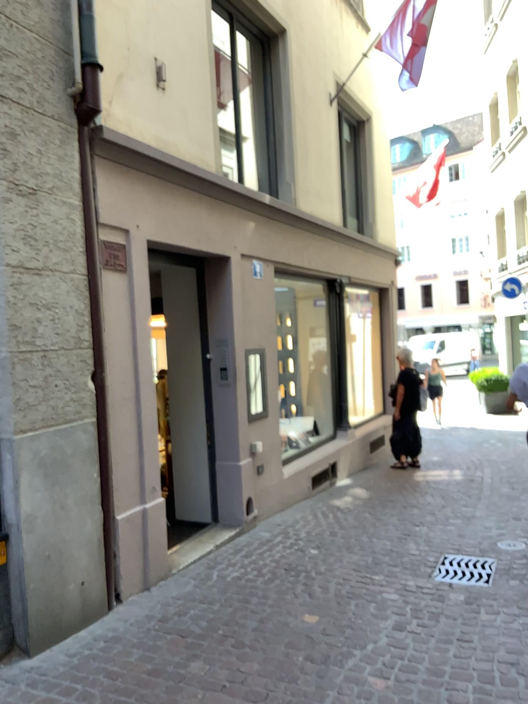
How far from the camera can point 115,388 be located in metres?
3.64

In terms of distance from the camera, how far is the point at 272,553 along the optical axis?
14.8ft

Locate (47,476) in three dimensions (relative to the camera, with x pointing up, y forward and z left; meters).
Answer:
(-0.65, 3.07, 1.13)

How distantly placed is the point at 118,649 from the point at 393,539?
8.44 ft

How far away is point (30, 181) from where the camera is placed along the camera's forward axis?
3.06 metres

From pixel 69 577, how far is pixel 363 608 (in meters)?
1.68

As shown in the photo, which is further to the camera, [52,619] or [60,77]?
[60,77]

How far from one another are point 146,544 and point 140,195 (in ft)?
7.55

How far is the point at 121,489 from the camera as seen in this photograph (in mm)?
3678

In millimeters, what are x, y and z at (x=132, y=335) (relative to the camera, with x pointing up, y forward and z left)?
(92, 3785, 849)

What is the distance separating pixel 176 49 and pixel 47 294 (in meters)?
2.41

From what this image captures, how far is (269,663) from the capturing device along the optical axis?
285cm

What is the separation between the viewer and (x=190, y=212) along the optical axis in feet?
14.7

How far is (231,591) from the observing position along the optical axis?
376cm

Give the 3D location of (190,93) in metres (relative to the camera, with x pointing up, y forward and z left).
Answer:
(1.99, 4.60, 0.58)

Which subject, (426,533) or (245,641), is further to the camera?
(426,533)

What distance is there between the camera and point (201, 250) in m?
4.62

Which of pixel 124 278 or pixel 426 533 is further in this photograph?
pixel 426 533

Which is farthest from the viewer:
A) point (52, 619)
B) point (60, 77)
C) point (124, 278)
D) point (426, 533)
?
point (426, 533)

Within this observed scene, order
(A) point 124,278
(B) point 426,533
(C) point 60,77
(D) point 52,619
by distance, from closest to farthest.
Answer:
(D) point 52,619 → (C) point 60,77 → (A) point 124,278 → (B) point 426,533

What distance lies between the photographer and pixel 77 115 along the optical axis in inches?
133

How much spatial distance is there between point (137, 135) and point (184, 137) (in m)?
0.59

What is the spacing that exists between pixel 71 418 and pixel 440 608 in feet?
7.83
